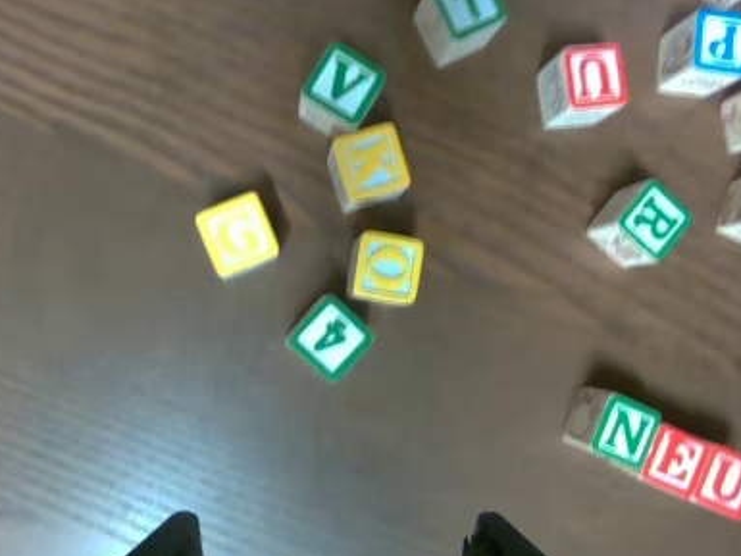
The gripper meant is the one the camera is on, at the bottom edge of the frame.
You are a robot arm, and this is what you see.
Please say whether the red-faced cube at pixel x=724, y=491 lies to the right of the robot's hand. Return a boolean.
true

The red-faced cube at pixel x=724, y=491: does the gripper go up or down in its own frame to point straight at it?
down

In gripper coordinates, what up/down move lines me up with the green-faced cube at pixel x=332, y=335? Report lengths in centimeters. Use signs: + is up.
-5.7

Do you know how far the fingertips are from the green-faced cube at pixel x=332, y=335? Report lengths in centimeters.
19.4

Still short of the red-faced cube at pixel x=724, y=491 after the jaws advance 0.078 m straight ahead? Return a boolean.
true

